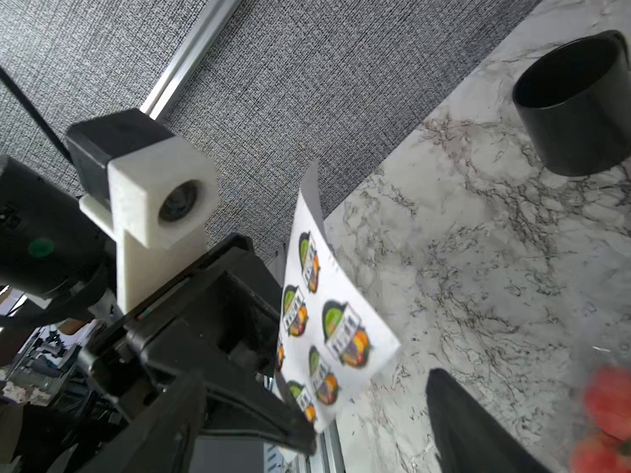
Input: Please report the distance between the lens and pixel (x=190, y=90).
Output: 55.3 centimeters or so.
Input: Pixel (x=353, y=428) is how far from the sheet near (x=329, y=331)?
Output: The distance is about 32.5 centimeters.
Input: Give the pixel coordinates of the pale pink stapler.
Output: This photo doesn't show any pale pink stapler.
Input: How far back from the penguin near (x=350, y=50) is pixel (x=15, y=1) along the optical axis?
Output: The camera can't see the penguin from here.
